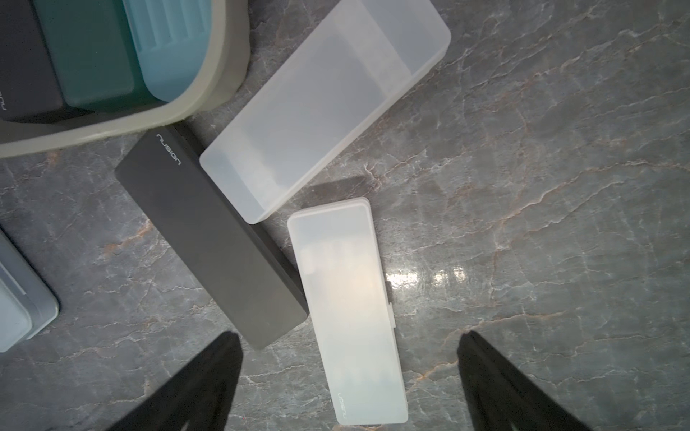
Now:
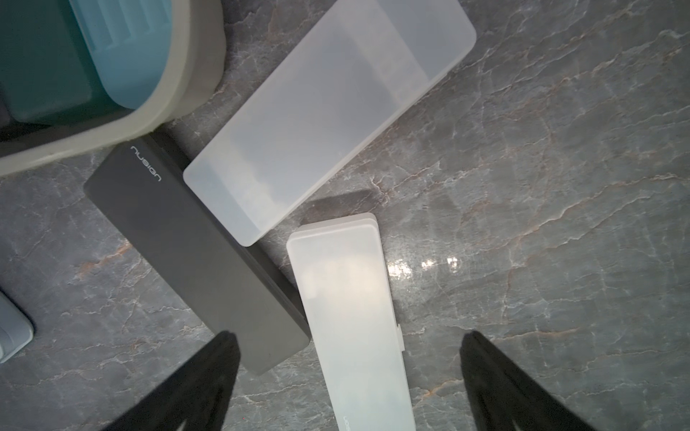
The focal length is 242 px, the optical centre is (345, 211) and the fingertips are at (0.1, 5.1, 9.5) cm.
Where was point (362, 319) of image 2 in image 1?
[357, 300]
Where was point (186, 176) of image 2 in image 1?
[201, 160]
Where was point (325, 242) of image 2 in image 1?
[322, 221]
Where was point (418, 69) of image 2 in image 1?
[403, 66]
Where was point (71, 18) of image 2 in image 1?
[125, 23]
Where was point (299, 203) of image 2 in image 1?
[300, 185]
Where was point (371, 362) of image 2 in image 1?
[366, 344]
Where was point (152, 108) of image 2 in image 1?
[186, 100]
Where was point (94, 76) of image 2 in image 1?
[138, 72]
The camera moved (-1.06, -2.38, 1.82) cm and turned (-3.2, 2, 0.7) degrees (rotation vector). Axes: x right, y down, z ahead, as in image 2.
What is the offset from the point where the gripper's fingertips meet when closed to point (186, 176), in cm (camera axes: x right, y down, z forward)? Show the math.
Match in image 1: (201, 160)
Lens distortion: small, but non-square pixels can throw off triangulation
Estimated depth ≈ 16.7 cm
Right of the camera ≈ -11.0 cm
Down from the camera ≈ -2.2 cm
Offset = (right, down, depth) − fingertips = (-11.0, -2.2, 16.7) − (0.1, 5.1, 9.5) = (-11.1, -7.3, 7.2) cm
Between the fingers? no
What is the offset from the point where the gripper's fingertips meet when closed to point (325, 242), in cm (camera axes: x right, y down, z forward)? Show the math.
Match in image 1: (322, 221)
Lens distortion: small
Without the rotation = (322, 221) rotated by (3.2, -2, -0.7) degrees = (314, 208)
Shift in y = 208 − 242 = -34 px
Pixels from centre = 208 − 211 = -3 px
Depth = (focal length × move down − pixels from centre × move ahead) ÷ shift = (242 × (-2.38) − (-3) × 1.82) ÷ (-34) = (-575.96 − (-5.46)) ÷ (-34) = -570.5 ÷ (-34) = 16.8 cm
Right of the camera ≈ -1.4 cm
Down from the camera ≈ 2.0 cm
Offset = (right, down, depth) − fingertips = (-1.4, 2.0, 16.8) − (0.1, 5.1, 9.5) = (-1.5, -3.1, 7.3) cm
Between the fingers? no
